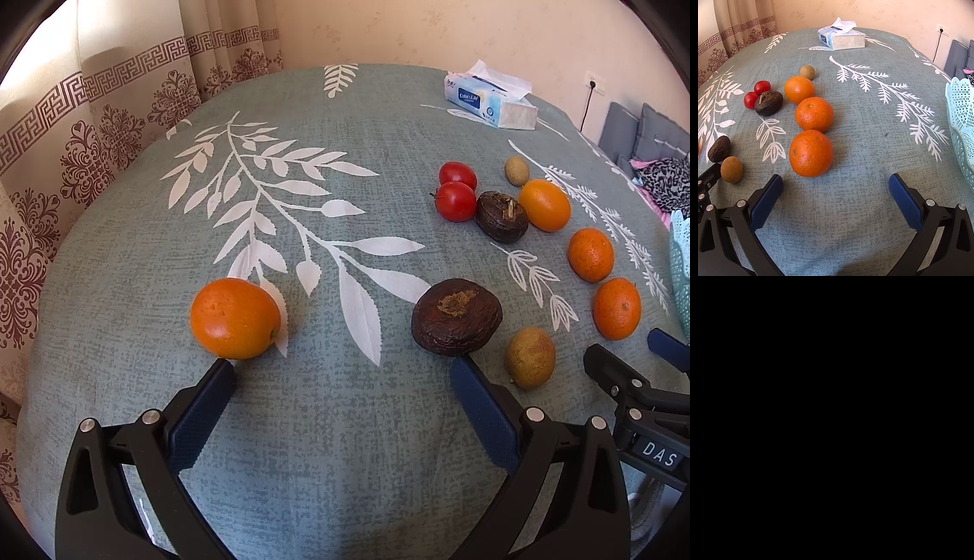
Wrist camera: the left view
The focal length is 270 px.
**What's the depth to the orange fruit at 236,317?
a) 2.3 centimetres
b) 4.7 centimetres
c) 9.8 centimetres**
c

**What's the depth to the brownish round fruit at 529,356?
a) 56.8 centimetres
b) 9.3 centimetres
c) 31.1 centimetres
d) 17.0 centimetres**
b

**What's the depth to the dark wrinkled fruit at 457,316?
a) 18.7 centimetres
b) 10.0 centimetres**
b

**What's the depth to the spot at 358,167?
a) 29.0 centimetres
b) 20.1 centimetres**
b

